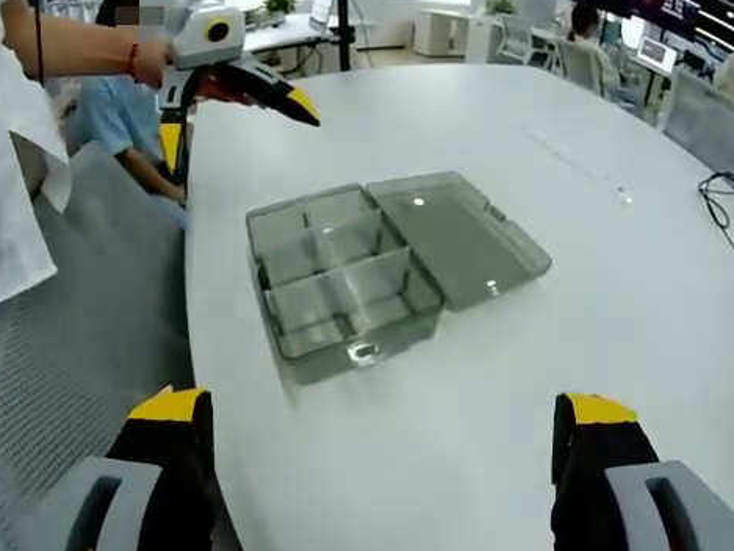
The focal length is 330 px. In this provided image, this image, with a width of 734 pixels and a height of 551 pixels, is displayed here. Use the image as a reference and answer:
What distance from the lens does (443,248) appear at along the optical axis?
11.25 inches

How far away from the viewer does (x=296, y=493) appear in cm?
17.6

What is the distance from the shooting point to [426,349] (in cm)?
24.7

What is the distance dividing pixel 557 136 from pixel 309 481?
25.72 inches

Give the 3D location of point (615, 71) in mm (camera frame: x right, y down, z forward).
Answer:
(1488, -1200, 1273)

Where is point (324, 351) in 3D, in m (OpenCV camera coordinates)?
(-0.026, 0.047, 0.198)

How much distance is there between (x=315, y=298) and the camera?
0.801ft

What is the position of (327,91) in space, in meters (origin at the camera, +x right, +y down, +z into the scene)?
(-0.094, -0.415, 0.666)

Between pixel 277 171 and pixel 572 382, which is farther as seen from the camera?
pixel 277 171

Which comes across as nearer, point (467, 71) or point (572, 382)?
point (572, 382)

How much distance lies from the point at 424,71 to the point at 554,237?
71.2 cm

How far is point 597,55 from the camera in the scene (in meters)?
1.283

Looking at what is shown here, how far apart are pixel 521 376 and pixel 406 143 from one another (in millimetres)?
379

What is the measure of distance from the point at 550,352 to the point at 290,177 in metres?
0.362

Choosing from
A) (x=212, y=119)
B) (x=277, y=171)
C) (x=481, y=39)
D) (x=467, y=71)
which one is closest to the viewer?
(x=277, y=171)

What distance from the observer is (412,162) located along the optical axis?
433 mm

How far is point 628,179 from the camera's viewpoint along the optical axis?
0.424 m

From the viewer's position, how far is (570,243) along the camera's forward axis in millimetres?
321

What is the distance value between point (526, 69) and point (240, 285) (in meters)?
1.213

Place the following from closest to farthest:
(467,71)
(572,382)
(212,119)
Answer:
1. (572,382)
2. (212,119)
3. (467,71)

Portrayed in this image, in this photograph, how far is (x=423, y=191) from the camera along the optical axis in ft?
1.115

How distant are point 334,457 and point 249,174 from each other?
1.224 feet

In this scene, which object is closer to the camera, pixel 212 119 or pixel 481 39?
pixel 212 119
